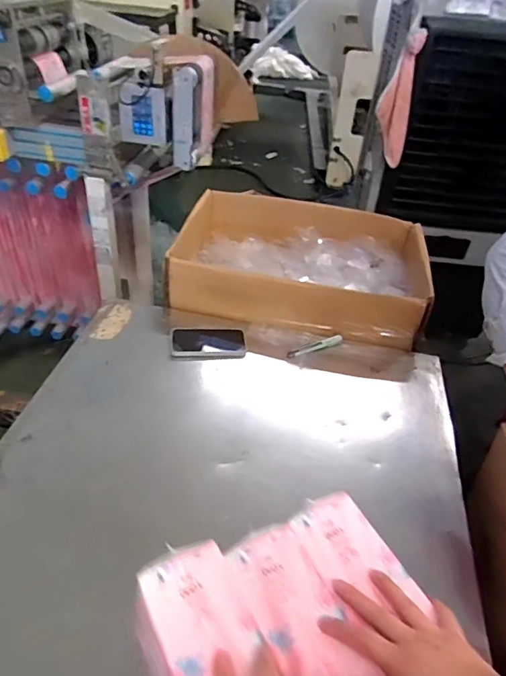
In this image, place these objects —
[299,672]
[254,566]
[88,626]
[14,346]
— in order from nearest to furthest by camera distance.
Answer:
[299,672], [254,566], [88,626], [14,346]

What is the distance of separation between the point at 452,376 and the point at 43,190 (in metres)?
1.588

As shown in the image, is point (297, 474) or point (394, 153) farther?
point (394, 153)

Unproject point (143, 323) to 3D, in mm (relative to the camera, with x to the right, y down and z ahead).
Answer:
(-226, -30, 1007)

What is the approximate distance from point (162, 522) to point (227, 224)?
86.0 cm

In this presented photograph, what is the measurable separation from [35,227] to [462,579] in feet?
5.094

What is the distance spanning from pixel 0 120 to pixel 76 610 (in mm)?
1236

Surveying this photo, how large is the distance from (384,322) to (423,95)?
1.154 m

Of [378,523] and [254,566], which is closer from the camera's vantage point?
[254,566]

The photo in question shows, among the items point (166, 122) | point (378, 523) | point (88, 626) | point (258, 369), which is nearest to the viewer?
point (88, 626)

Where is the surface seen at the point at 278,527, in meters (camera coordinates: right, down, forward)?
(0.028, 0.215, 0.553)

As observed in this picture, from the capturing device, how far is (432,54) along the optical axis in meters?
1.638

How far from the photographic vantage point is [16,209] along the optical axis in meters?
1.593

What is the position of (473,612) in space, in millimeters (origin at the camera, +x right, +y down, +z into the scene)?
(313, 389, 693)

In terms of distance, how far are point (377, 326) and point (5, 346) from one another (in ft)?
5.857

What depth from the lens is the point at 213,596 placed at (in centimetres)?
48.4

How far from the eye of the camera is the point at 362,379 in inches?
37.54

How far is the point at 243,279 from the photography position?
1037 mm

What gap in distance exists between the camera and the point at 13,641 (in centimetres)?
54.8

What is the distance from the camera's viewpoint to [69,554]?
604 millimetres

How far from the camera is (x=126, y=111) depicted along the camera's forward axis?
4.222 ft

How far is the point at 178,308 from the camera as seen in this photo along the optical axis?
42.12 inches
